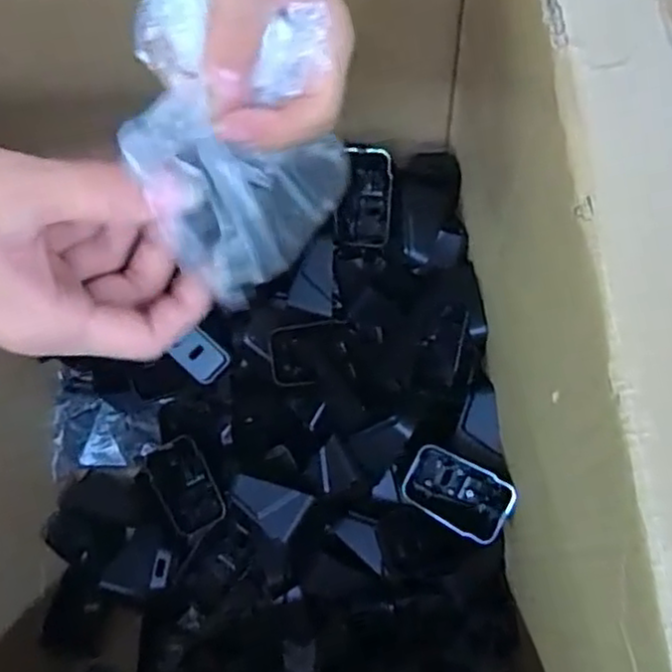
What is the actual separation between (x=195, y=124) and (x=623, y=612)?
23.1 cm

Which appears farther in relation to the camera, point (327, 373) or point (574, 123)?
point (327, 373)

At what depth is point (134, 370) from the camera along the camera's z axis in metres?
0.555

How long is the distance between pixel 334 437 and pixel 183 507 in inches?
5.13

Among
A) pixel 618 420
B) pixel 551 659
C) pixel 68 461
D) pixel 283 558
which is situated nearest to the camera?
pixel 618 420

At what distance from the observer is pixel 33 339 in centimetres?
26.3

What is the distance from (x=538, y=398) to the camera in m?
0.358

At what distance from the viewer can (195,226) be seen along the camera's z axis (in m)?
0.301

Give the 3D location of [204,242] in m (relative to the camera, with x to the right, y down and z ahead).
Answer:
(-0.054, -0.039, 0.301)

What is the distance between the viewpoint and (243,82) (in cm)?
26.8

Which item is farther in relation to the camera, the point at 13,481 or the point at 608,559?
the point at 13,481

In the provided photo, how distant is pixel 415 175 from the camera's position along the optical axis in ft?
1.825

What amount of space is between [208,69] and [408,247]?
281 millimetres

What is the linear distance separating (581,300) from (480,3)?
21.8 cm

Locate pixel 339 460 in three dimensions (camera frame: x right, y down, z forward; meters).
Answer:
(0.004, 0.095, 0.532)

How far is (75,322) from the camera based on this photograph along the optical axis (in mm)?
268

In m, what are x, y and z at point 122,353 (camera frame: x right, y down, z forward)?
(-0.082, 0.007, 0.280)

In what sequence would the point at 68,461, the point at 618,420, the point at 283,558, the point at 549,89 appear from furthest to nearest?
the point at 68,461 > the point at 283,558 > the point at 549,89 > the point at 618,420

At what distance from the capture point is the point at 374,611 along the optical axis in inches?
19.37

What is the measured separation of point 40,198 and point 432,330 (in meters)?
0.312

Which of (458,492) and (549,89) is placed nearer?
(549,89)

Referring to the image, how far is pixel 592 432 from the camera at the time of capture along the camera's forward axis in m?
0.269

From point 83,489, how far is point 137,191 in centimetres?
42.9
